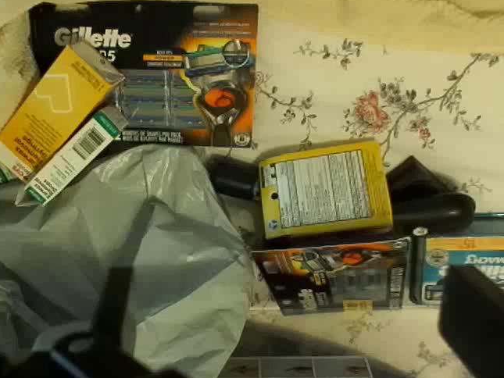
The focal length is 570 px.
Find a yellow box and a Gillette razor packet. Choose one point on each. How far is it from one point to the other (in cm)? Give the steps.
Yellow box: at (81, 77), depth ≈ 47.5 cm
Gillette razor packet: at (178, 46), depth ≈ 50.0 cm
Gap across the image ≈ 8.7 cm
Depth gap = 50.0 - 47.5 = 2.5 cm
Distance = sqrt(gap across the image^2 + depth gap^2) = sqrt(8.7^2 + 2.5^2) = 9.1 cm
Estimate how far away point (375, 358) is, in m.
0.660
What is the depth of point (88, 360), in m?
0.110
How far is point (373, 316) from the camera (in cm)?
63.5
